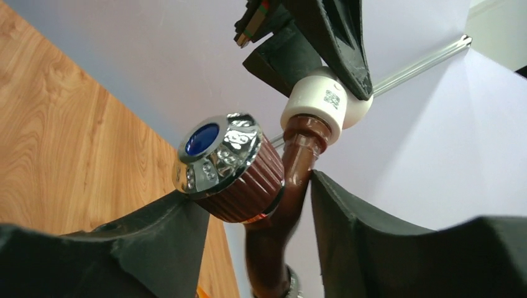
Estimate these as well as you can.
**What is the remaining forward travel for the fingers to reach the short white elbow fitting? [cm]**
3.6

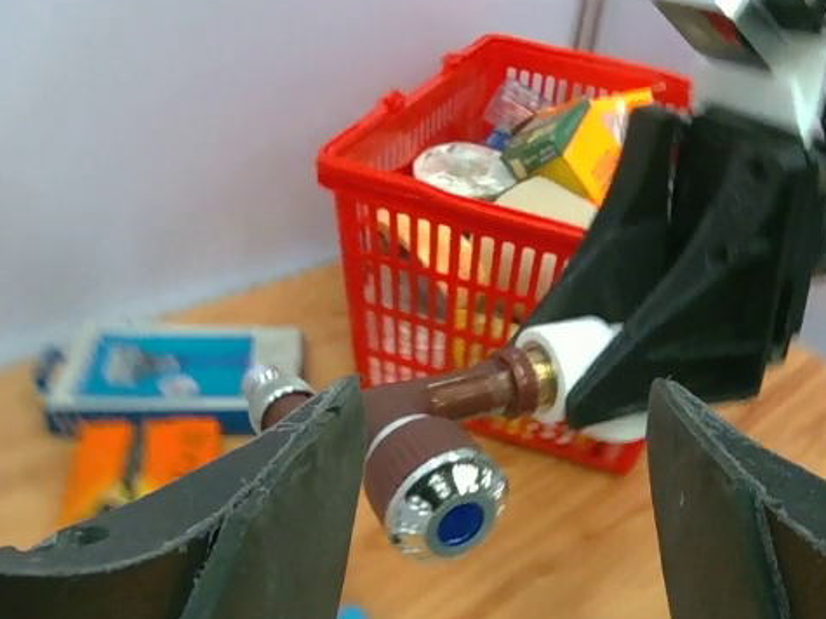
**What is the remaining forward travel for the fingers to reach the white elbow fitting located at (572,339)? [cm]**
8.8

